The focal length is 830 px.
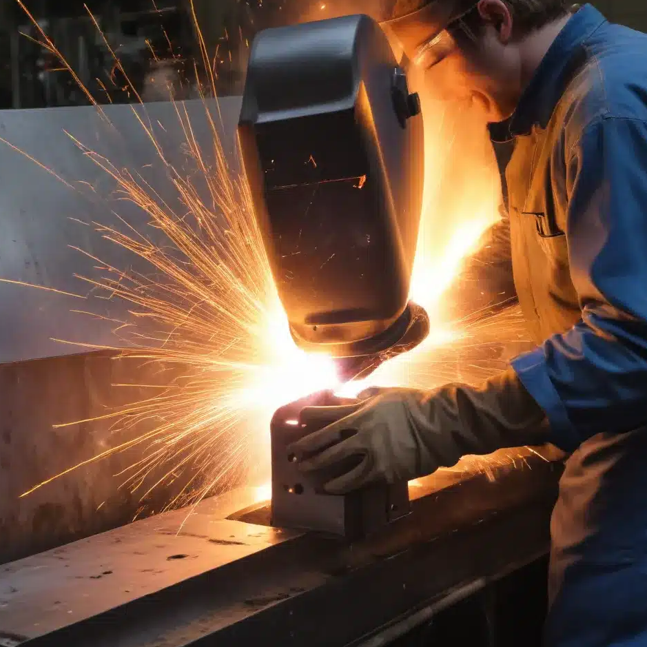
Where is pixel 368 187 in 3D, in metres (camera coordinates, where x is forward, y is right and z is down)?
(1.18, 0.06, -0.19)

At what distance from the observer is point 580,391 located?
4.07ft

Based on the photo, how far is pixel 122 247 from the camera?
206 cm

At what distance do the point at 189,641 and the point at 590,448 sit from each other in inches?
31.1

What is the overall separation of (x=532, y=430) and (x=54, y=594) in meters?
0.74

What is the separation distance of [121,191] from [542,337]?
108 cm

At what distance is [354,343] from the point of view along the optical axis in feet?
4.49

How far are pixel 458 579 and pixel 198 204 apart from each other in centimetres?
118

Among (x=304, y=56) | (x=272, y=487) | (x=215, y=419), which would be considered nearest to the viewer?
(x=304, y=56)

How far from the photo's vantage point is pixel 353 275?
126 centimetres

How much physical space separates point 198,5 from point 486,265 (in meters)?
1.14

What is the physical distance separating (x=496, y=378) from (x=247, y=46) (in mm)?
1466

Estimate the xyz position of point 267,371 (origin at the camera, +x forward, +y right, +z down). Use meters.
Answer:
(1.99, -0.13, 0.11)

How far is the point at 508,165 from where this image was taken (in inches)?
71.1

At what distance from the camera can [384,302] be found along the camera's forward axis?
4.31 ft

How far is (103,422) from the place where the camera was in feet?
6.20

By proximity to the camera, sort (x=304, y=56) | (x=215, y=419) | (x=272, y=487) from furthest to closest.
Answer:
1. (x=215, y=419)
2. (x=272, y=487)
3. (x=304, y=56)

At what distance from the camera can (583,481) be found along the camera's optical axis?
4.89ft

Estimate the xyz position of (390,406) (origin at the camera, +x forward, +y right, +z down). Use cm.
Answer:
(132, 11, 13)

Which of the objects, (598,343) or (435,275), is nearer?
(598,343)

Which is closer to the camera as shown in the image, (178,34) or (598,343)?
(598,343)

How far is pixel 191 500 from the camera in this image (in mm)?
2115

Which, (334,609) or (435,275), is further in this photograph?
(435,275)
